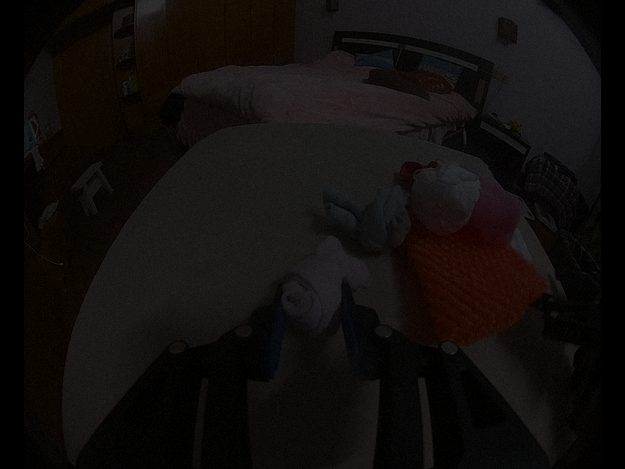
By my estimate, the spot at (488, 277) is 0.13 meters from the camera.
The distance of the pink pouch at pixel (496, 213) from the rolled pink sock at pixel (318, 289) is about 0.14 meters.
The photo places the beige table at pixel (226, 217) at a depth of 0.21 meters.
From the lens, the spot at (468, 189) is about 0.12 meters away.
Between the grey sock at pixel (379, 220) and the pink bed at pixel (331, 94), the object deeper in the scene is the pink bed.
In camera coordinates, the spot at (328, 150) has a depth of 0.31 meters.
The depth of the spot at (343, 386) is 0.11 meters.
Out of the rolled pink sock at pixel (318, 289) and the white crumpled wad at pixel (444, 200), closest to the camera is the rolled pink sock.
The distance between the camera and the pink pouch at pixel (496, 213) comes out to 0.12 meters.
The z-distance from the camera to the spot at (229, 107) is 0.62 meters.
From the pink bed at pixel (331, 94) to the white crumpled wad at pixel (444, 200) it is 0.58 meters.
